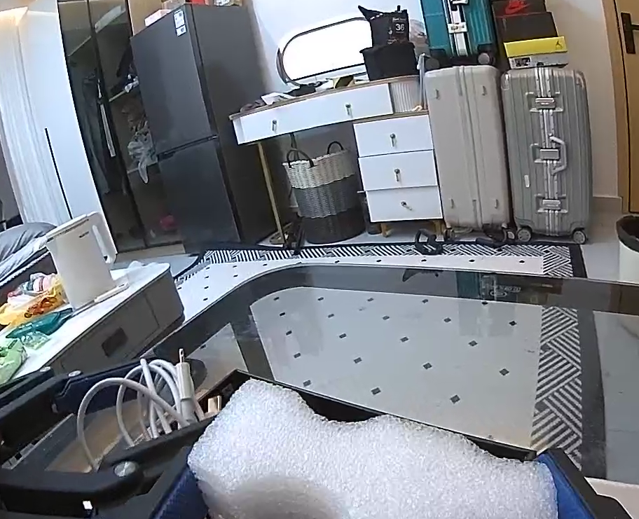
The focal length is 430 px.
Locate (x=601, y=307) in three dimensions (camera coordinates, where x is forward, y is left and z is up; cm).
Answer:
(38.1, -29.4, -3.9)

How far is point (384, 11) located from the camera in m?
1.70

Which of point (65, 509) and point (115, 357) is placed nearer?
point (65, 509)

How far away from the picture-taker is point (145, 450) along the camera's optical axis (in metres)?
0.12

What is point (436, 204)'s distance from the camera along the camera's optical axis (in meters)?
1.84

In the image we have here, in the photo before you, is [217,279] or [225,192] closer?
[217,279]

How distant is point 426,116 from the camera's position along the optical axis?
1.71m

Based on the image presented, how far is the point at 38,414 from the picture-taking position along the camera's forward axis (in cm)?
15.7

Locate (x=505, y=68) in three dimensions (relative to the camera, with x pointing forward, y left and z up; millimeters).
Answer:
(1546, -726, 829)

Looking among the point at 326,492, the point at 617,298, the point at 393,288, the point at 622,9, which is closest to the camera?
the point at 326,492

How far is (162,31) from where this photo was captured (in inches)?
80.01

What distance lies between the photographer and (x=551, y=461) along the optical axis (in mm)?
85

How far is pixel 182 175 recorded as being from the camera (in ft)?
7.84

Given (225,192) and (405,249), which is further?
(225,192)

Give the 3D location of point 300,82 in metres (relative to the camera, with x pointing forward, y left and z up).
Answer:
(2.255, 0.124, 0.986)

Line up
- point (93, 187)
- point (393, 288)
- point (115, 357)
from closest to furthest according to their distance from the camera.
point (393, 288), point (115, 357), point (93, 187)

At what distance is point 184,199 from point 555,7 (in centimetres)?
225.0

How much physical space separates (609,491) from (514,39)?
5.899 feet

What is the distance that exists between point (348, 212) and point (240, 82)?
994 mm

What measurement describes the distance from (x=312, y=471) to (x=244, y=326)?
1.347 ft

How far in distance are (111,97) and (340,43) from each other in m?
1.54

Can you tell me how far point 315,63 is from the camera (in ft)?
7.22

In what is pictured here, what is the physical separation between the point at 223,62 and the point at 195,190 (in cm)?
74.4
